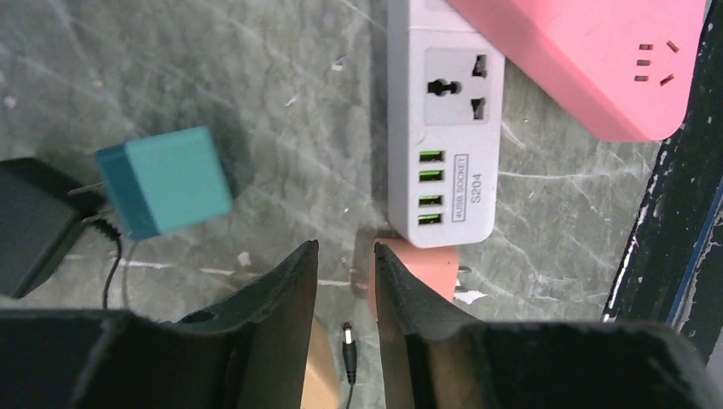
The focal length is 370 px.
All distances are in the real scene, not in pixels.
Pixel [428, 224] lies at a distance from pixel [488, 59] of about 8 cm.
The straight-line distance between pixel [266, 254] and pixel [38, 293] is 11 cm.
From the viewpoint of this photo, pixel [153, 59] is 17 cm away.
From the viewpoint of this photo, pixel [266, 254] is 20 cm away.
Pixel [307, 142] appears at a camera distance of 19 cm.
